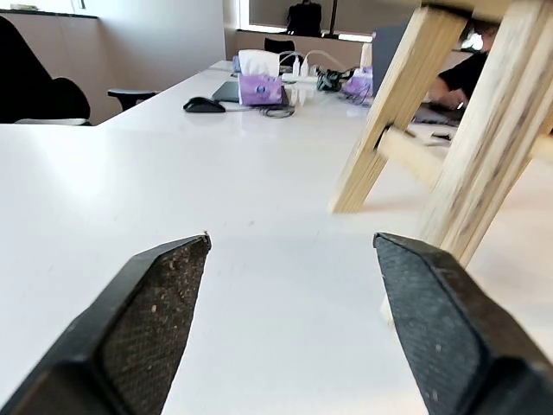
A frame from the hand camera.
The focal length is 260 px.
How much depth separates the stool legs at (x=485, y=147) from the spot at (x=357, y=173)? In centimeters, please. Leave out the unit. 16.7
Of the spot at (x=490, y=149) and the spot at (x=415, y=292), which has the smaller depth? spot at (x=415, y=292)
Would you say the spot at (x=441, y=256) sits under 10 centimeters away from the camera? yes
Please tell me the depth of the spot at (x=193, y=258) as seen from the camera. In centimeters, please. Leave out the unit. 8.8
is the spot at (x=143, y=309) behind the spot at (x=448, y=200) depth-wise no
Distance, the spot at (x=490, y=149) to the stool legs at (x=485, y=147)? In centimeters, please. Leave out the unit. 0.3
The spot at (x=441, y=256) to the spot at (x=143, y=309), how far? In centimeters, please. Leave out the unit. 7.6
How far does the spot at (x=357, y=173) sit from the spot at (x=415, y=292)? In centimeters, please. Leave out the unit. 26.0
